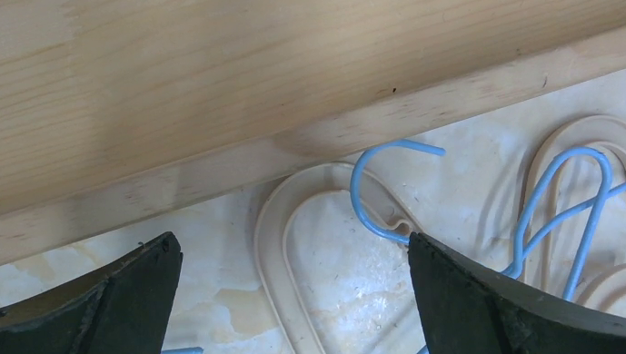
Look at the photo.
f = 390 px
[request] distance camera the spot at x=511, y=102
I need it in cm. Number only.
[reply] 15.9
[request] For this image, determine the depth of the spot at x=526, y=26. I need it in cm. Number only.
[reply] 20.6
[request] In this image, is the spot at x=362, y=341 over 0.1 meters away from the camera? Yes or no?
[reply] Yes
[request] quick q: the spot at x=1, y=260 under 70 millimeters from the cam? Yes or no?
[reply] No
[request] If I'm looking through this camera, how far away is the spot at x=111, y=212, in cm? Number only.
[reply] 13.4
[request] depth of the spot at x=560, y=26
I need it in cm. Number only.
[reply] 20.9
